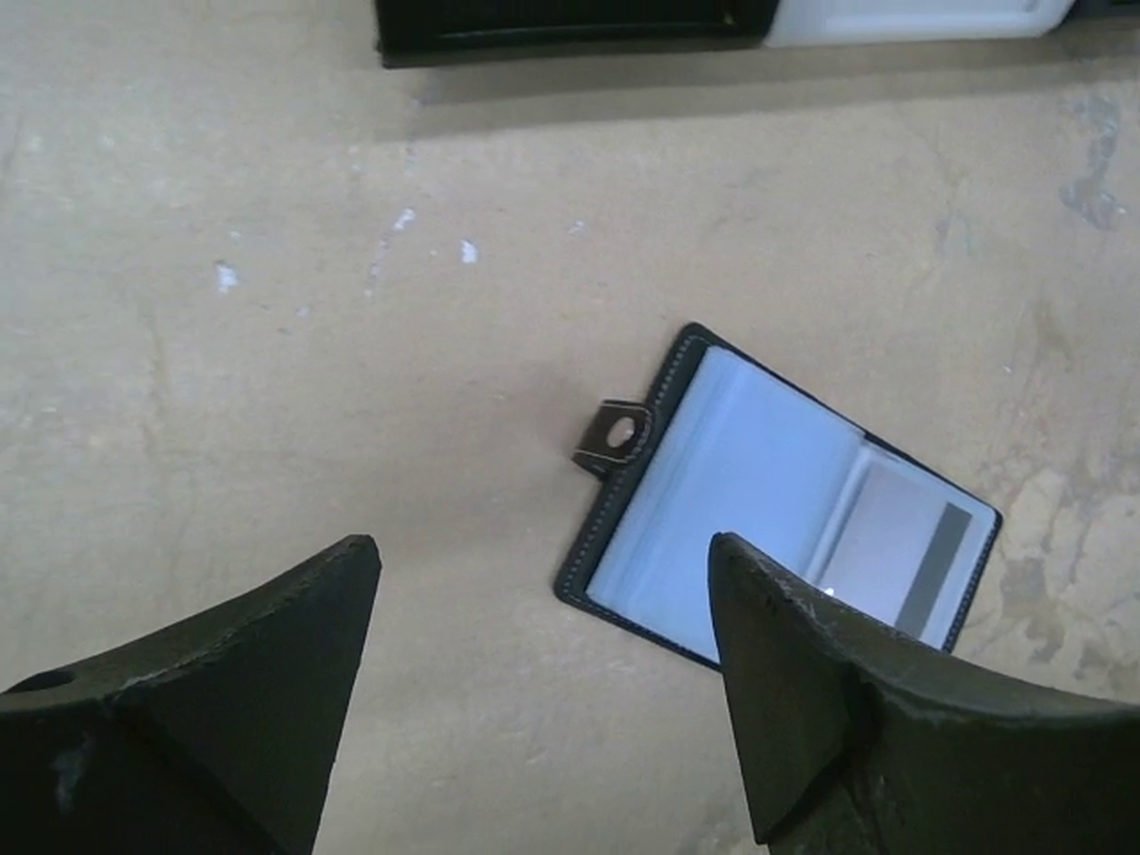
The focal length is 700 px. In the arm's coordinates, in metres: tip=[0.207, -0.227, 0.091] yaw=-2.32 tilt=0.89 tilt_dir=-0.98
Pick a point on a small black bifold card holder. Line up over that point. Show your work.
Small black bifold card holder: pixel (725, 449)
Spot straight below the gripper: (484, 517)
Error right in the picture ≈ 0.080 m
Error up in the picture ≈ 0.023 m
Picture right, in the arm's axes = (cos(yaw), sin(yaw)) = (cos(-2.32), sin(-2.32)) = (-0.681, -0.732)
Picture up, in the arm's axes = (-sin(yaw), cos(yaw)) = (0.732, -0.681)
Move = error right × picture right + error up × picture up = 0.080 × (-0.681, -0.732) + 0.023 × (0.732, -0.681) = (-0.038, -0.074) m
Target = tip + move = (0.207, -0.227) + (-0.038, -0.074) = (0.169, -0.301) m
Distance to move = √((-0.038)² + (-0.074)²) = 0.083 m
Lined up before moving (within 0.02 m)? 0.083 ≥ 0.02, so no
